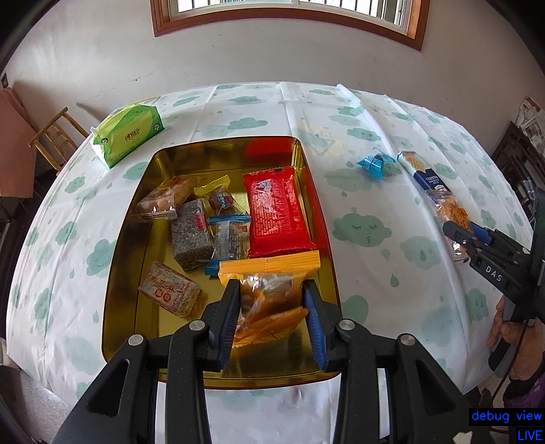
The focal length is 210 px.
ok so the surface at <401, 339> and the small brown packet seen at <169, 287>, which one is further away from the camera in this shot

the small brown packet seen at <169, 287>

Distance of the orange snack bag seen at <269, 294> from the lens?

10.5 cm

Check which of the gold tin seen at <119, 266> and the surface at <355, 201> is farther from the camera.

the surface at <355, 201>

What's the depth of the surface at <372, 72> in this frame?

87.2 cm

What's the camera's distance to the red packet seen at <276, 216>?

20.5 cm

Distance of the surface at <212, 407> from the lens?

12.3 cm

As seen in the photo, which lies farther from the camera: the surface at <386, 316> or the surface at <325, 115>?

the surface at <325, 115>

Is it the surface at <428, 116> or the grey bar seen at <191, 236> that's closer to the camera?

the grey bar seen at <191, 236>

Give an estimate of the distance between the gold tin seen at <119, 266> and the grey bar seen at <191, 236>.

7.3 cm

